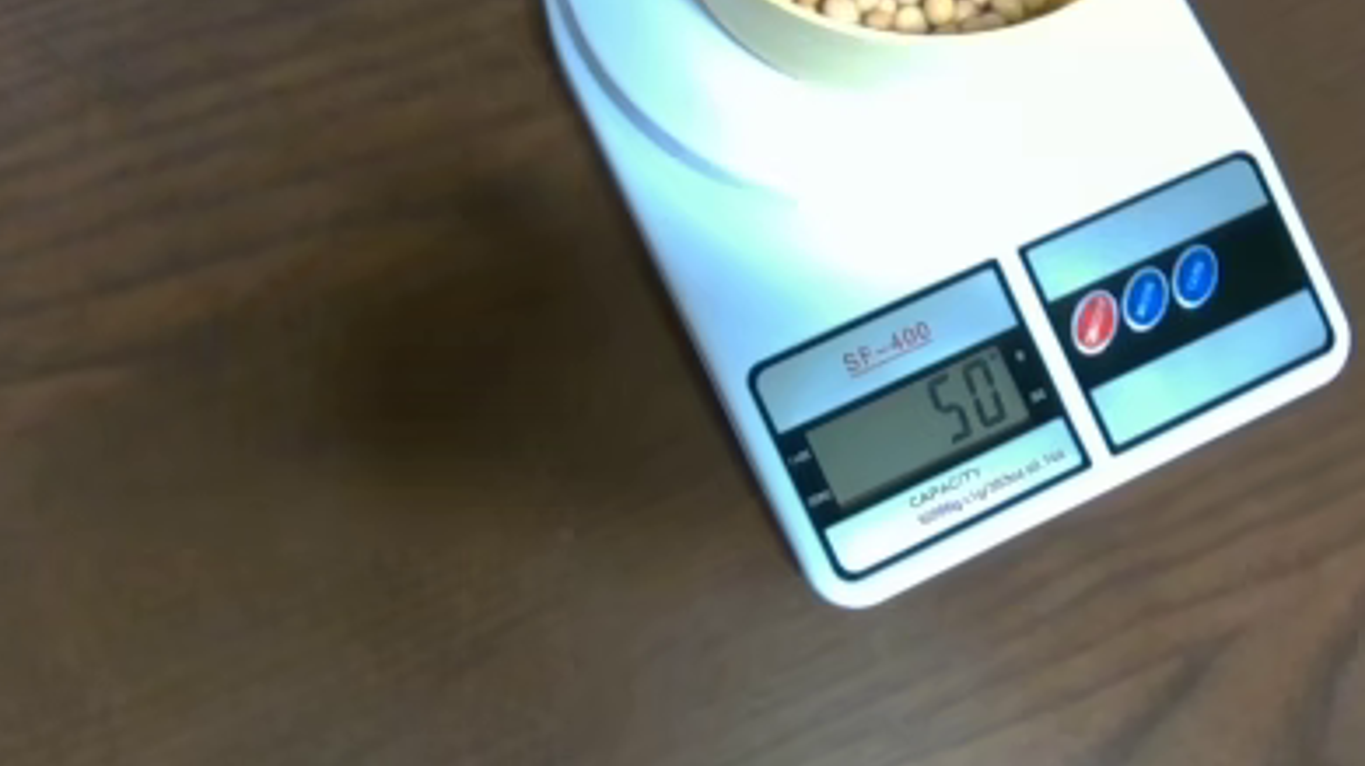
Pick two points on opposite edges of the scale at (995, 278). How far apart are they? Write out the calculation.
Real size ~ 15.0 cm
Edges: (661, 268), (1192, 16)
Size in the image = sqrt((1192 - 661)**2 + (268 - 16)**2) = 588 px
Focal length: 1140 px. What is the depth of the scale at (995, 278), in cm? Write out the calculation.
Distance from the camera = focal length * real size / size in the image = 1140 * 15.0 / 588 = 29.1 cm
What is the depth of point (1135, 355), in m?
0.28
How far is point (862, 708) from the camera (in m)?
0.28
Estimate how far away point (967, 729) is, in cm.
27.6
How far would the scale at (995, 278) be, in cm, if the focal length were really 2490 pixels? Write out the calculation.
Distance from the camera = focal length * real size / size in the image = 2490 * 15.0 / 588 = 63.5 cm
